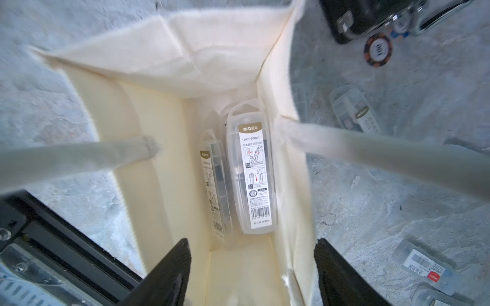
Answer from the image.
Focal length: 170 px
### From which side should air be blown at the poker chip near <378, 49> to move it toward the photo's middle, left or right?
right

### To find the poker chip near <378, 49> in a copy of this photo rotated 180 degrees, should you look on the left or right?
left

